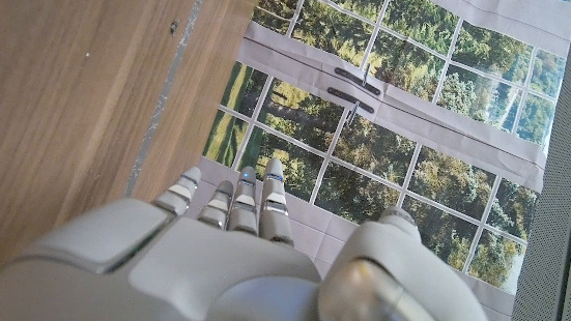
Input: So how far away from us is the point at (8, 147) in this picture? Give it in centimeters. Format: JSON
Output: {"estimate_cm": 12.8}
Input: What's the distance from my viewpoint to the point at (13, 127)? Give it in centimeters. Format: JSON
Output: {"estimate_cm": 12.8}
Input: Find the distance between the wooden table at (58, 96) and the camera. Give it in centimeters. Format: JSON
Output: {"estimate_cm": 15.0}
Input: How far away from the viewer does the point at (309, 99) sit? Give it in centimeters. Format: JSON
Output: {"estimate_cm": 57.9}
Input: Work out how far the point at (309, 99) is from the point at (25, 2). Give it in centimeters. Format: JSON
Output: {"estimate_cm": 50.2}
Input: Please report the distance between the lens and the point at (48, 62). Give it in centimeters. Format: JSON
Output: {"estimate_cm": 13.8}
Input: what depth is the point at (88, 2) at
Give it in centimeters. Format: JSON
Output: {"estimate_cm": 15.3}
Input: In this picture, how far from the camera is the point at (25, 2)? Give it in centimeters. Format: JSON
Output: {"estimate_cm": 11.9}
